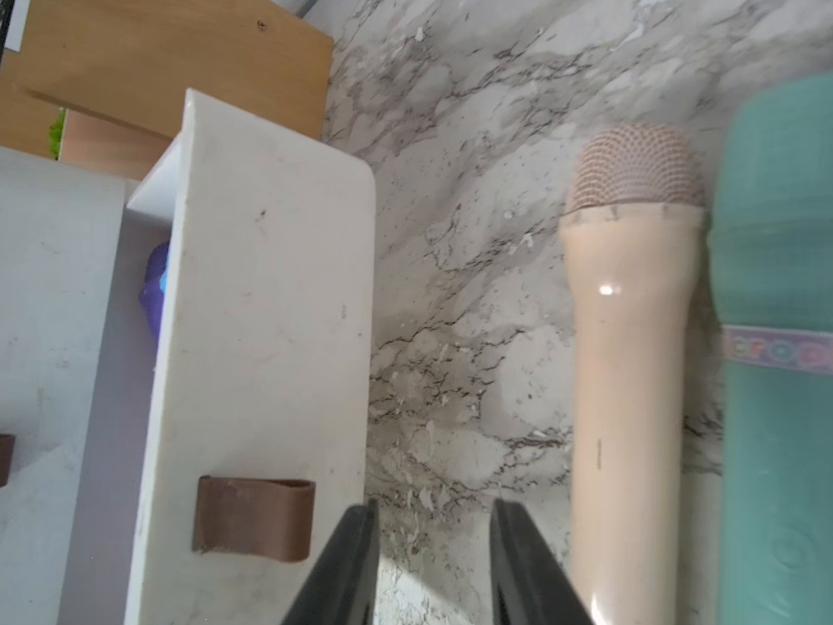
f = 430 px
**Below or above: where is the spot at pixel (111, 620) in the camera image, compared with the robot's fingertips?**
Below.

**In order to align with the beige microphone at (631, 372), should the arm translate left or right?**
Right.

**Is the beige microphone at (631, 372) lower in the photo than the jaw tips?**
No.

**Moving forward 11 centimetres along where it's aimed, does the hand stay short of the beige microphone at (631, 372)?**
No.

